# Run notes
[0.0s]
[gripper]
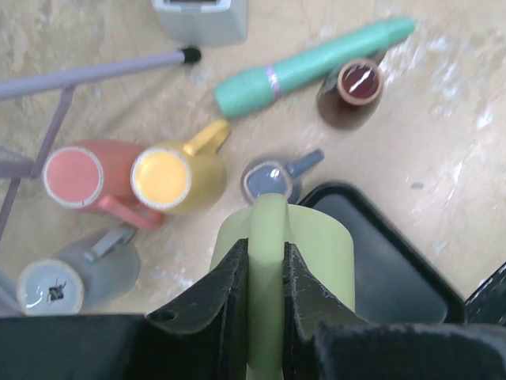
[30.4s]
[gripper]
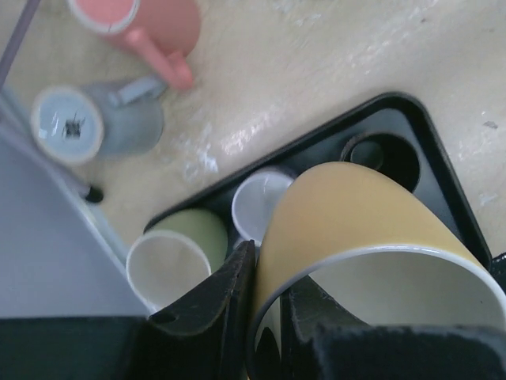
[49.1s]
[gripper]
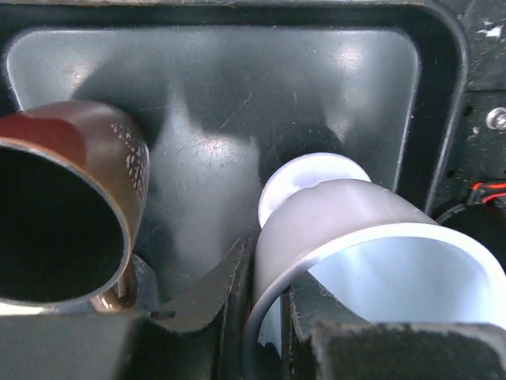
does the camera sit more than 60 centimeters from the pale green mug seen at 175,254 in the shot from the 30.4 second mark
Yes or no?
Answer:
No
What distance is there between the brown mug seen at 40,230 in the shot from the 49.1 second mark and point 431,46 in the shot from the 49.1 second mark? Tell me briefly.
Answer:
Around 20.2 centimeters.
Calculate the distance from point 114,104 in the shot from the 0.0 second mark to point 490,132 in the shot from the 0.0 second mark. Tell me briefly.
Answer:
~44.8 centimeters
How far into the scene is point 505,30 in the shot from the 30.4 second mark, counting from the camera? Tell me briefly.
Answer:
Depth: 30.2 centimeters.
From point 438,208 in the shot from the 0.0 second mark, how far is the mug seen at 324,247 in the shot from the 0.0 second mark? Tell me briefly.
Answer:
Close to 28.8 centimeters.
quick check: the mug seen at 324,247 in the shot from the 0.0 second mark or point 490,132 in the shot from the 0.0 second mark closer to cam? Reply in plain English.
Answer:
The mug seen at 324,247 in the shot from the 0.0 second mark, I think.
